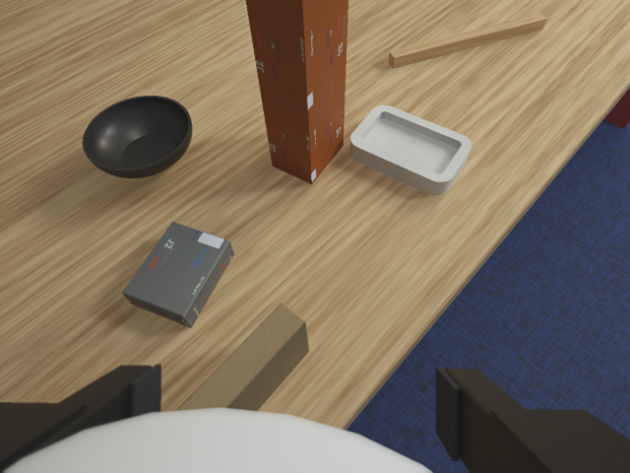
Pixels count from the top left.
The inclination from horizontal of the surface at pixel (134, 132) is 32 degrees.
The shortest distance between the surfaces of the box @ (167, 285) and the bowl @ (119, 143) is 54 millimeters.
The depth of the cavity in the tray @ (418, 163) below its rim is 9 millimeters.
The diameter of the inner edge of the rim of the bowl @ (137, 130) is 89 millimeters.
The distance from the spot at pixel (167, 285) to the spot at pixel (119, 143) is 174 millimeters.
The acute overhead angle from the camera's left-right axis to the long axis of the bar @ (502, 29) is 20 degrees.
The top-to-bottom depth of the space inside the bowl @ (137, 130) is 27 millimeters.
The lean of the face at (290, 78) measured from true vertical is 0 degrees.
